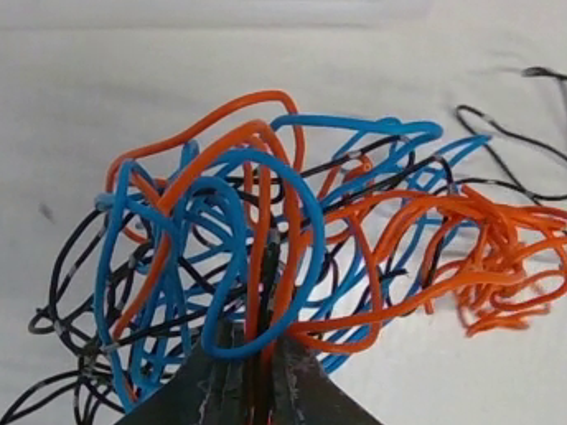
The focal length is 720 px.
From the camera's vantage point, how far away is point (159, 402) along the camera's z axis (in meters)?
0.096

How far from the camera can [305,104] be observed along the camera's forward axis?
0.749ft

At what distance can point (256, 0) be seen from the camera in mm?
211

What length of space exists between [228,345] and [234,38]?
12.4cm

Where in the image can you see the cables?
(284, 236)

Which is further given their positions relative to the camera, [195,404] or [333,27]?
[333,27]

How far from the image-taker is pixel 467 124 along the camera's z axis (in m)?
0.238

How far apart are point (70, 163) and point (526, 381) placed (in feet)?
0.551

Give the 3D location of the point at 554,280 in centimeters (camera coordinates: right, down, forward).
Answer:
(9.2, 2.4, 24.5)

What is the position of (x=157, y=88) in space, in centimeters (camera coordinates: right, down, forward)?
(-3.9, -3.8, 22.0)

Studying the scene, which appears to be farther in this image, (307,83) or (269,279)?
(307,83)

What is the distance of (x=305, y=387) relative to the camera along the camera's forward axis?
0.102 meters

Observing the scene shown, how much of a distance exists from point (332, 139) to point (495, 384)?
0.101 m

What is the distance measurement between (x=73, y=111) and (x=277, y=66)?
64mm

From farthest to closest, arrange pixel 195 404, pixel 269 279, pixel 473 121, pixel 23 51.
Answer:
pixel 473 121, pixel 23 51, pixel 269 279, pixel 195 404

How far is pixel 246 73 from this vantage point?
225 mm

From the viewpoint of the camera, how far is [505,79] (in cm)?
24.0

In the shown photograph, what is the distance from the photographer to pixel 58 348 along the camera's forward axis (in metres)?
0.218
